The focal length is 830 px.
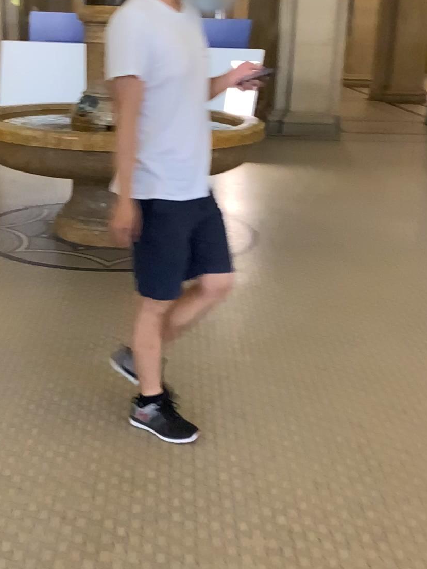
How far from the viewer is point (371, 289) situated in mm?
4596

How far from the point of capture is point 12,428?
2.95 m

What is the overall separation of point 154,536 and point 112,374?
3.79ft

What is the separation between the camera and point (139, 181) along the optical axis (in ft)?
8.51

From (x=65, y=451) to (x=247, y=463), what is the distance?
62 cm

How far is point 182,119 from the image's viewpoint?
2.60 metres

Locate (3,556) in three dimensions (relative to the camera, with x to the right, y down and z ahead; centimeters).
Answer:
(-57, 74, 225)

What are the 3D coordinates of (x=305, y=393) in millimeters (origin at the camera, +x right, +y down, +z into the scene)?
(368, 439, 3337)

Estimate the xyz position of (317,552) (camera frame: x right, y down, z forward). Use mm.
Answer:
(290, 752, 2344)

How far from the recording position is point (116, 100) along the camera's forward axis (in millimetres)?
2408

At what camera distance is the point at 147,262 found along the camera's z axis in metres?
2.68

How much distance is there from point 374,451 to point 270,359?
85 cm

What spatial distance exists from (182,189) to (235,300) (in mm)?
1720

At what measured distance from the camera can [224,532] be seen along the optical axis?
2.41m

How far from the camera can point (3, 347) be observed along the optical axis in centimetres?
365

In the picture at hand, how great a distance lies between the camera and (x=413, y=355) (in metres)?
3.77
